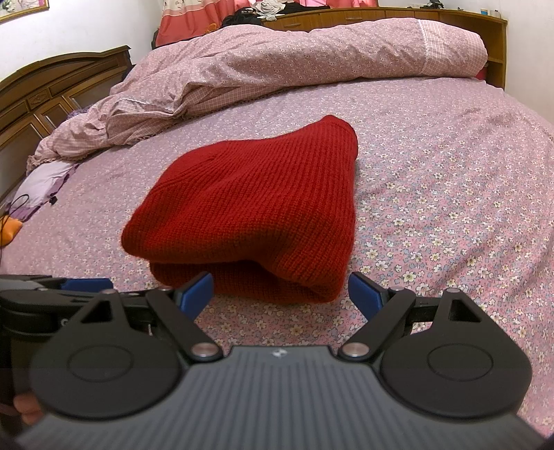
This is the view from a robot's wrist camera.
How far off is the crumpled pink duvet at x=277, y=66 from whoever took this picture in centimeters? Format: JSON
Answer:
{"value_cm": 64.4}
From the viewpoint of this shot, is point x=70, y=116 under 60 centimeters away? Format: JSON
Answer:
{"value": false}
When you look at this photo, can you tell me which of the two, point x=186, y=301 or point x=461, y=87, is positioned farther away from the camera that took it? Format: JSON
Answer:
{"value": "point x=461, y=87"}
